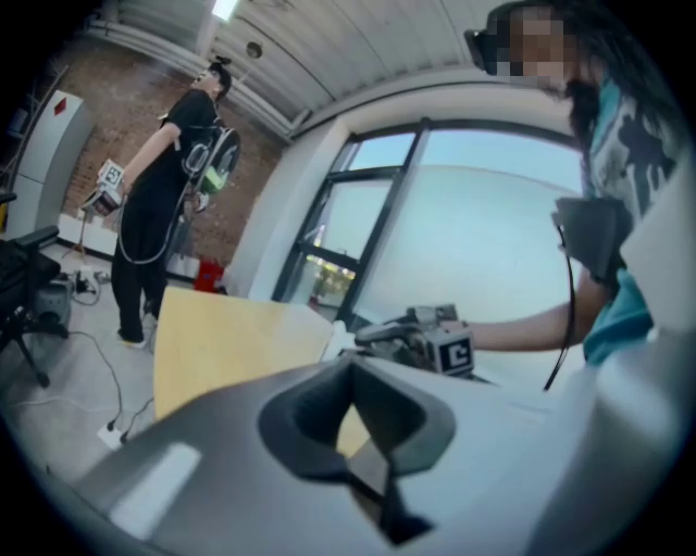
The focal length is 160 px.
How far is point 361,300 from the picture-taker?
1.215 m

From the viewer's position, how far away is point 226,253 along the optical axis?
2173 mm

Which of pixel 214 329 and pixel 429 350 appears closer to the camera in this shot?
pixel 429 350

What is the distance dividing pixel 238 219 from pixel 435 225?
2.606 m

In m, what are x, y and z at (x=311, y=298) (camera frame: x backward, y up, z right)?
(-1.851, -0.243, -0.444)

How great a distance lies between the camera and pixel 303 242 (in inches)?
68.22

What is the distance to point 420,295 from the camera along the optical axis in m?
1.004

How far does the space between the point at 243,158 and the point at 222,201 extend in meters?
0.723

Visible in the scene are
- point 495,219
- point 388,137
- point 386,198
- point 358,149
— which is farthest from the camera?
point 358,149

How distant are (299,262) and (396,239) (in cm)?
114.9

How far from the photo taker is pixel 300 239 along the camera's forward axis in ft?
5.766

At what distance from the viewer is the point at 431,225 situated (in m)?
1.050

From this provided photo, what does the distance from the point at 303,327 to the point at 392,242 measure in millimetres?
895

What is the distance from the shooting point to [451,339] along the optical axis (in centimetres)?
18.5

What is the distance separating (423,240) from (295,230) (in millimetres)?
1311

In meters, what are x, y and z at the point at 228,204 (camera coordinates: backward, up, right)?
(-1.972, 1.065, -1.776)

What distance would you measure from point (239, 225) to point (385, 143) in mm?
2309

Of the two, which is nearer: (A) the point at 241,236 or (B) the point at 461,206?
(B) the point at 461,206

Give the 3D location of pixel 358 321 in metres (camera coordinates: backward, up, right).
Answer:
(-1.234, -0.347, 0.063)

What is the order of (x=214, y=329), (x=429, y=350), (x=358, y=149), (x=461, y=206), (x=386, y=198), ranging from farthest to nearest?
(x=358, y=149) → (x=386, y=198) → (x=461, y=206) → (x=214, y=329) → (x=429, y=350)

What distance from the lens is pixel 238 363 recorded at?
277mm

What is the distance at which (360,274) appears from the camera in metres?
1.162

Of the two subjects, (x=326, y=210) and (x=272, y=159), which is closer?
(x=326, y=210)
